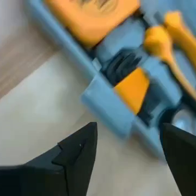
Looking through the camera, the blue-grey tool case @ (159, 70) is about 0.144 m away.
In this image, the spot at (142, 143) is behind the spot at (19, 104) by roughly 0.041 m.
Looking at the spot at (181, 35) and the spot at (136, 118), the one further back is the spot at (181, 35).
Taking depth into account, the blue-grey tool case @ (159, 70) and the spot at (19, 104) are 0.108 m apart.
The range from the camera to the spot at (171, 176) is 0.176 m.
From the viewpoint of this photo, the spot at (136, 143) is 0.159 m away.
The camera depth at the spot at (101, 29) is 0.118 m.
Measured point to point, the spot at (181, 35) and the spot at (142, 143) are 0.108 m apart.
